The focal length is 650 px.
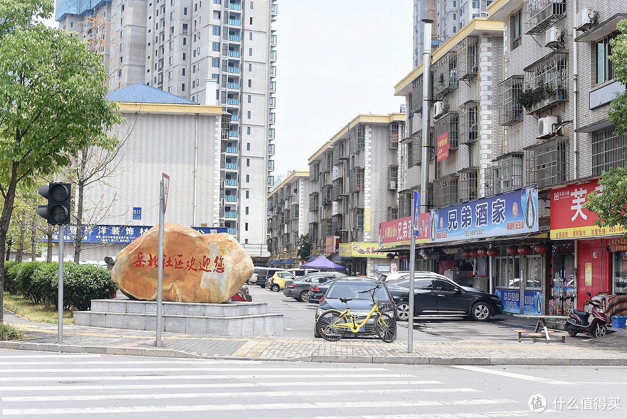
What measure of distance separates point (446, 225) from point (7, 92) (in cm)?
2193

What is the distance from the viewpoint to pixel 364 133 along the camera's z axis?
190 ft

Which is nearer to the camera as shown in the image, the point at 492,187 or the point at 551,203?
the point at 551,203

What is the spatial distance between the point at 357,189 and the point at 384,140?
488 centimetres

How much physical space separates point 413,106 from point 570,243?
745 inches

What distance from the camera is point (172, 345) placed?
13.4 m

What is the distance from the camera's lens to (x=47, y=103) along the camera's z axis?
14688mm

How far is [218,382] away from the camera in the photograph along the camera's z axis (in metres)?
9.28

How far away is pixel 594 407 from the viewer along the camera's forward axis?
7957mm

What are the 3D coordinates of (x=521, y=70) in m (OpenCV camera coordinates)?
(8.95, -5.99, 27.95)

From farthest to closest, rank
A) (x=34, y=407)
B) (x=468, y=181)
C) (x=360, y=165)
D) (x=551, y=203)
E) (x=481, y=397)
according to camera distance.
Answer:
(x=360, y=165), (x=468, y=181), (x=551, y=203), (x=481, y=397), (x=34, y=407)

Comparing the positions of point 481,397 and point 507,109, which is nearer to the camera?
point 481,397

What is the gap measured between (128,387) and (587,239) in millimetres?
18118

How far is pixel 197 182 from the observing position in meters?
48.7

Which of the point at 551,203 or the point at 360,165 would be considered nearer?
the point at 551,203

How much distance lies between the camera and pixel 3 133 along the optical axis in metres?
15.5

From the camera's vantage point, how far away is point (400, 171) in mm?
47344

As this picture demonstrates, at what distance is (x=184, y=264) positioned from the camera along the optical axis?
1675 cm

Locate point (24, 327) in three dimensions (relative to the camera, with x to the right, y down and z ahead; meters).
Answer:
(-7.26, 2.96, 16.25)

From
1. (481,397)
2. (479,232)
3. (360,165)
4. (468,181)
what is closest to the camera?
(481,397)

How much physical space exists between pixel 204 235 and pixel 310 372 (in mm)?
7337

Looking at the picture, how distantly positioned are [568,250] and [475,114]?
445 inches

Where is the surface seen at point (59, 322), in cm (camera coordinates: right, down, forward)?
(-518, 230, 1321)
